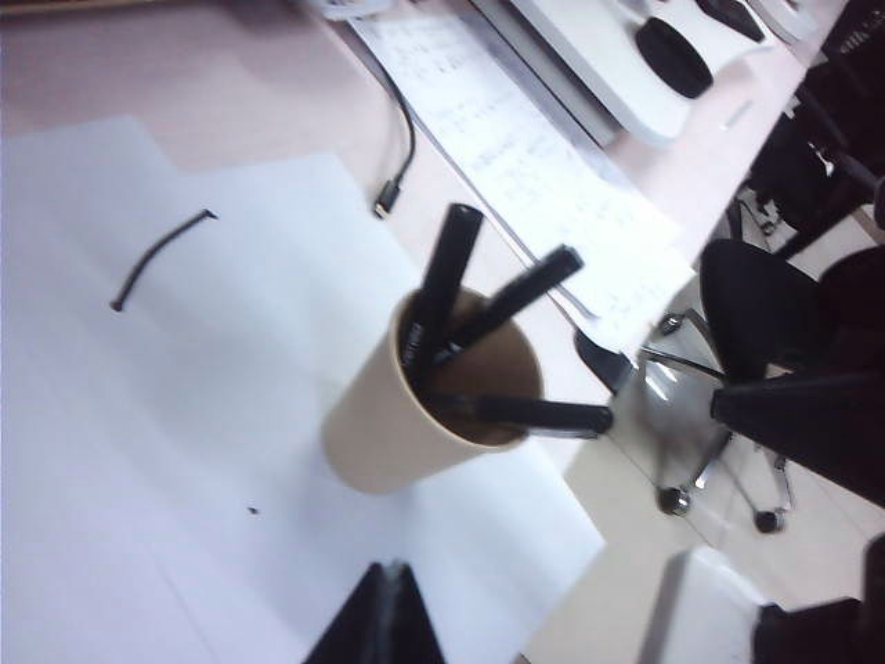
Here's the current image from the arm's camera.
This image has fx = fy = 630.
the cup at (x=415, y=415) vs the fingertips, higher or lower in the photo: Higher.
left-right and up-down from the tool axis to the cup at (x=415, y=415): 1 centimeter left and 6 centimeters down.
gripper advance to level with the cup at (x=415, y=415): 12 centimeters.
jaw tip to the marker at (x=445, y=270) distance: 16 centimeters.
